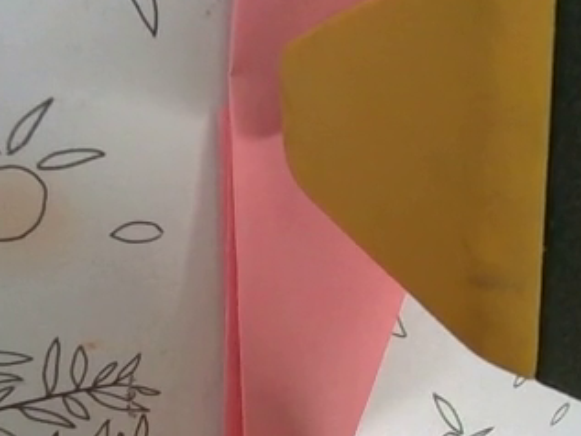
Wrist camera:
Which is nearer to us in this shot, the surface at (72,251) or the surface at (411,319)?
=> the surface at (72,251)
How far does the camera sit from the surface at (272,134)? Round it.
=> around 0.09m
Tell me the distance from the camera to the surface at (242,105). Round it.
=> around 0.09m
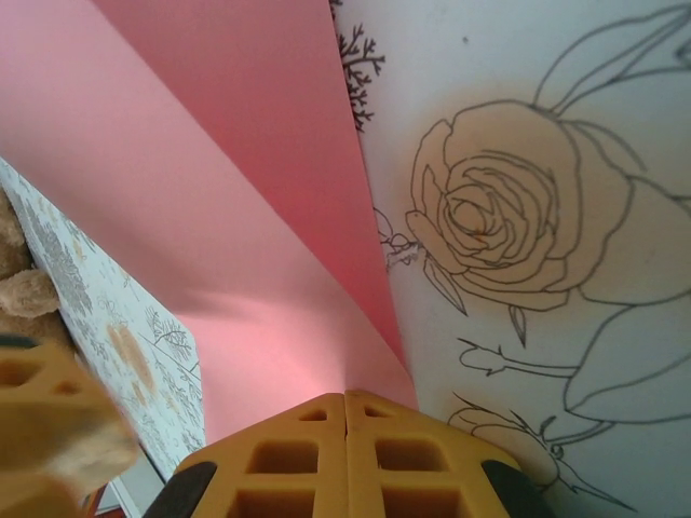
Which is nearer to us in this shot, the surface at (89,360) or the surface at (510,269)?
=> the surface at (510,269)
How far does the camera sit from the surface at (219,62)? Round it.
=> around 0.07m
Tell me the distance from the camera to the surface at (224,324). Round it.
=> around 0.12m
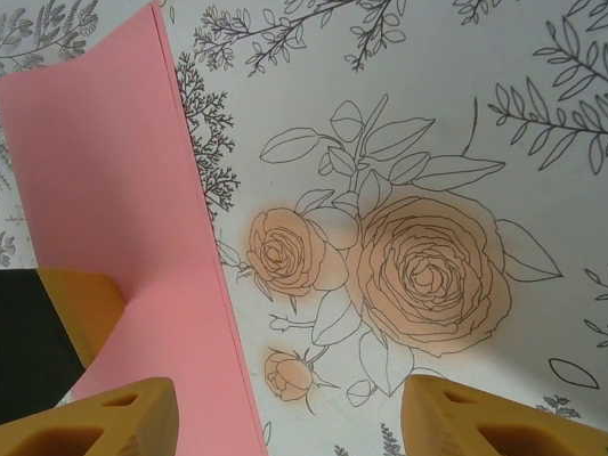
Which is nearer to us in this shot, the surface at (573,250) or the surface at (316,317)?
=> the surface at (573,250)
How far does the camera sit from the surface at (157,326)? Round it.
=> around 0.17m
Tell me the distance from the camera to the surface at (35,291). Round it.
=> around 0.14m
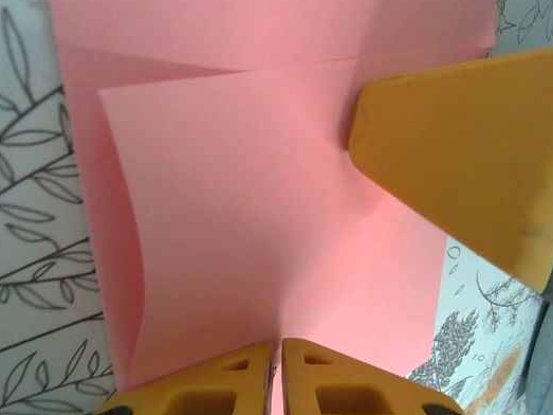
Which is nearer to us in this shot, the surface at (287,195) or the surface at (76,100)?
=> the surface at (76,100)
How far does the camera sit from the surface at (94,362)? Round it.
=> around 0.07m
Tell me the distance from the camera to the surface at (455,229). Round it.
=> around 0.07m
